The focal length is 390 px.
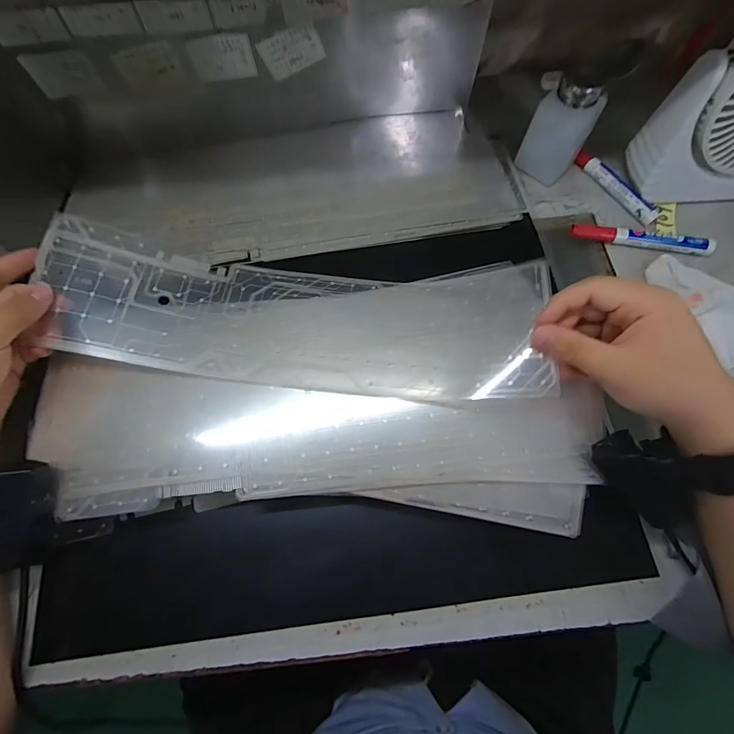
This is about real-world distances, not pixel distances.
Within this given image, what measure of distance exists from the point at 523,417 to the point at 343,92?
39.9 centimetres

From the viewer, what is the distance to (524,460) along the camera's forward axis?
0.306 m

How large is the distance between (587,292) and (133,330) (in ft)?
1.121

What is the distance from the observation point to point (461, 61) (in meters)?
0.423

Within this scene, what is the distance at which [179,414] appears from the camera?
307 millimetres

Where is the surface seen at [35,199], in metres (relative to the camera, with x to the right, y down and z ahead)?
(-0.337, -0.171, 0.394)

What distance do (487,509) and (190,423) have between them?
0.243 meters

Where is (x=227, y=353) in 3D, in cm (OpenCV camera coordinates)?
(-11.5, -1.1, 32.1)

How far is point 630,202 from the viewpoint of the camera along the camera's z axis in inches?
16.86

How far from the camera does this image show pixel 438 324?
0.326 metres

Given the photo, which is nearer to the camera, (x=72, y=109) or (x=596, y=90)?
(x=596, y=90)

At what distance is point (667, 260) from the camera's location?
0.399 metres

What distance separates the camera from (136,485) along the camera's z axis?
0.292 metres

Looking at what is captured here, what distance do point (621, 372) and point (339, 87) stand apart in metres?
0.408

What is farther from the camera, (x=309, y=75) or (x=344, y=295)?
(x=309, y=75)

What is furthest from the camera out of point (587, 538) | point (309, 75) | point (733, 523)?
point (309, 75)

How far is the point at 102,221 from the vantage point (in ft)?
1.086

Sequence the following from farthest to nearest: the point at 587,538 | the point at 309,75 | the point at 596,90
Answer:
1. the point at 309,75
2. the point at 596,90
3. the point at 587,538

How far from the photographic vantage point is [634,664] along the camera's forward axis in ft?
1.825

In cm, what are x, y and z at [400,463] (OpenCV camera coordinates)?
(2.6, 7.4, 29.9)

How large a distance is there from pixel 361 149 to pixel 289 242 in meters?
0.167

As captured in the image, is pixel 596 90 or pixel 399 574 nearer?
pixel 399 574

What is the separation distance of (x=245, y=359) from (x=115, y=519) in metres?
0.174
